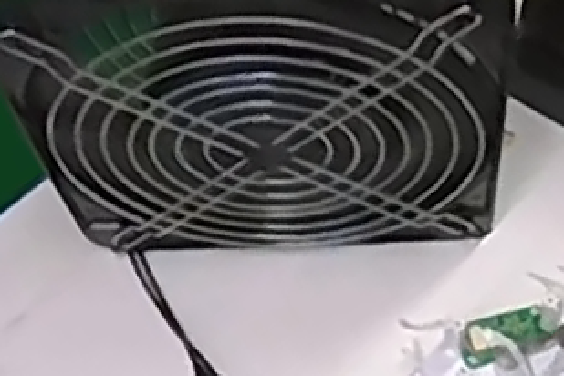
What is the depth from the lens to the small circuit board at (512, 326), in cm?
35.7
